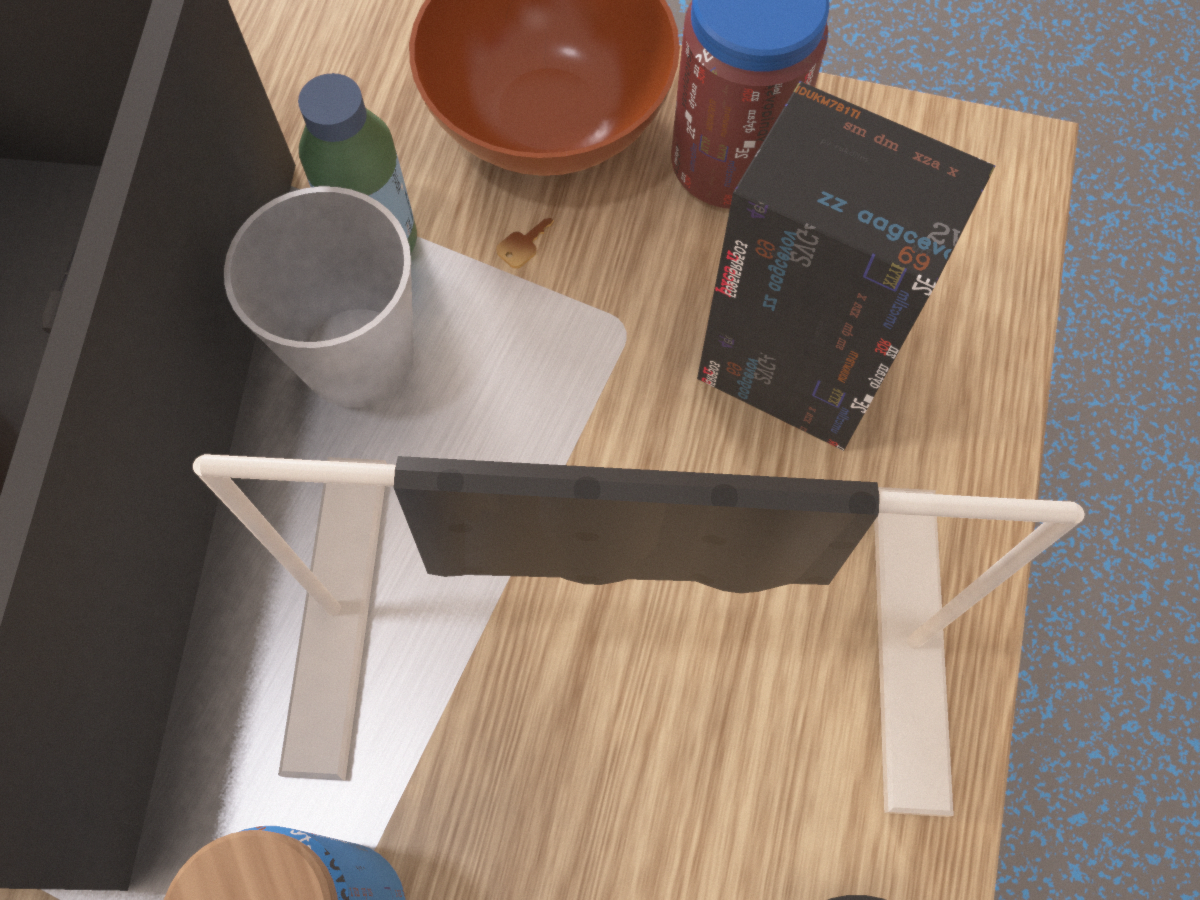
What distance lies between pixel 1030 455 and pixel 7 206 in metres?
0.590

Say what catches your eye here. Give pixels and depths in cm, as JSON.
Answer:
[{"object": "cup", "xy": [328, 291], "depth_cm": 60.8}, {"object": "bowl", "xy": [544, 76], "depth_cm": 68.7}]

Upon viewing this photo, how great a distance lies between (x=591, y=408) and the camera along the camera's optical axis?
0.610 m

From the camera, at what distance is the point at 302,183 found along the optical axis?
0.662 meters

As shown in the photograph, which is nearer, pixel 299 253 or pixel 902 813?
pixel 902 813

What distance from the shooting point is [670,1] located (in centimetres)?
152.6

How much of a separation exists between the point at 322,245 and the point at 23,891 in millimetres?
336

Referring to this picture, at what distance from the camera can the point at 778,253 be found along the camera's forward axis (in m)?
0.474

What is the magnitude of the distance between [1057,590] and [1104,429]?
0.206m

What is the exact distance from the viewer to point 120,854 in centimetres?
50.8

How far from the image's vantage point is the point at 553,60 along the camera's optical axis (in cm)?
69.0

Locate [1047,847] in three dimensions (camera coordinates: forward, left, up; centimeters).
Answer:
(113.0, -44.7, -39.7)

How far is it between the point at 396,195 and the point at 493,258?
0.073 meters

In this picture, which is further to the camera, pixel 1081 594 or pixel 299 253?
pixel 1081 594

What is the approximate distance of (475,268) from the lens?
25.25 inches

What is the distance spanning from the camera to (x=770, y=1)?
546 millimetres

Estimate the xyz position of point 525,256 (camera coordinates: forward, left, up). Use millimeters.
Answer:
(641, 42, 110)

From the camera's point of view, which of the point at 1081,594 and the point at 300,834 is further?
the point at 1081,594
